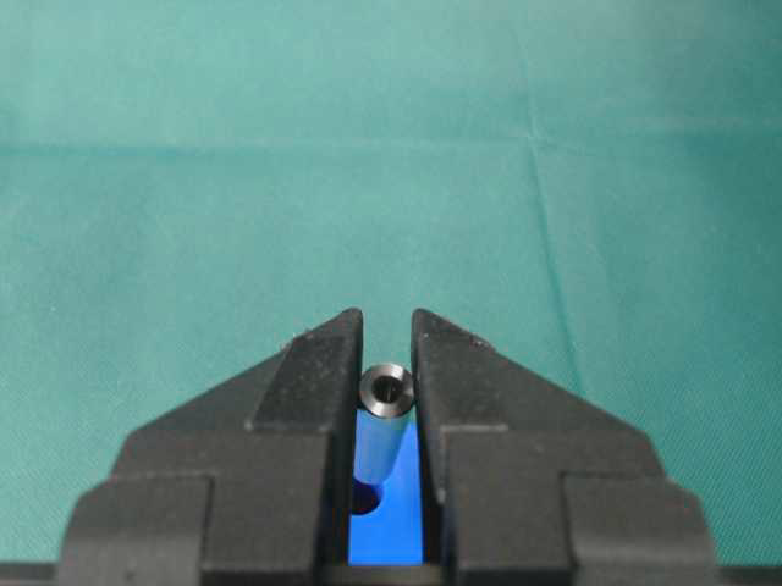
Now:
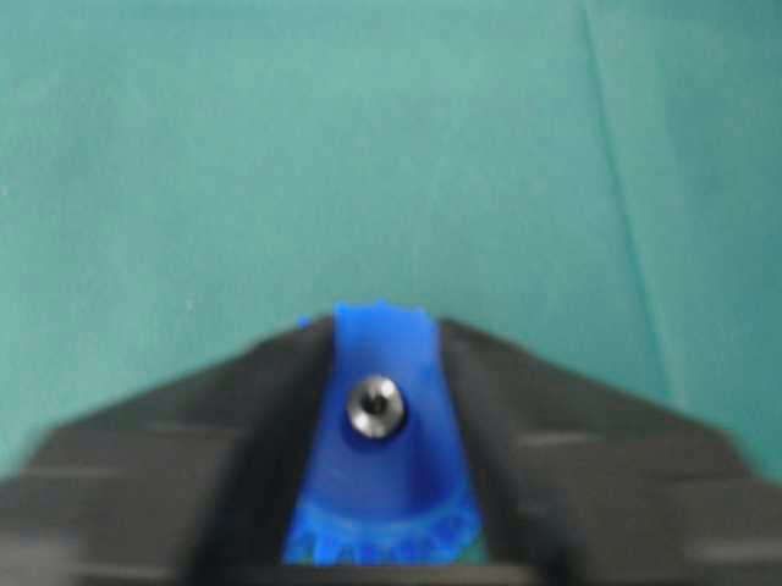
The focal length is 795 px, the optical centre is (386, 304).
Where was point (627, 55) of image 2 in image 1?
[566, 189]
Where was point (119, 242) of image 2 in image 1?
[147, 350]
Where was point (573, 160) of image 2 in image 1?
[522, 278]
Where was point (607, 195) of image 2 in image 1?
[550, 307]
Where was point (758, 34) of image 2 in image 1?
[675, 170]
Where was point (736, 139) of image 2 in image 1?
[656, 259]
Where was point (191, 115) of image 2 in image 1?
[207, 243]
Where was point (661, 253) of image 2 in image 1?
[594, 355]
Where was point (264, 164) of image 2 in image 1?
[267, 283]
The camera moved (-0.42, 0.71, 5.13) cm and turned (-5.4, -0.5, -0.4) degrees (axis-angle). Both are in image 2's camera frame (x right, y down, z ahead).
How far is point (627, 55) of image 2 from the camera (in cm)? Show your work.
Same point in image 1: (566, 189)
Lens distortion: small
Corrected for the turn = (566, 189) rotated by (5.4, 0.5, 0.4) degrees = (578, 112)
Shift in y = 112 - 55 = 57 px
Pixels from centre = 112 - 304 = -192 px
Depth = (focal length × move down - pixels from centre × move ahead) / shift = (795 × 0.71 - (-192) × 5.13) / 57 = (564.45 - (-984.96)) / 57 = 1549.41 / 57 = 27.2 cm
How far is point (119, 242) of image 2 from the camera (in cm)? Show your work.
Same point in image 1: (147, 350)
Lens distortion: small
Corrected for the turn = (147, 350) rotated by (5.4, 0.5, 0.4) degrees = (155, 273)
Shift in x = 155 - 119 = 36 px
Pixels from centre = 155 - 386 = -231 px
Depth = (focal length × move right - pixels from centre × move ahead) / shift = (795 × (-0.42) - (-231) × 5.13) / 36 = (-333.9 - (-1185.03)) / 36 = 851.13 / 36 = 23.6 cm
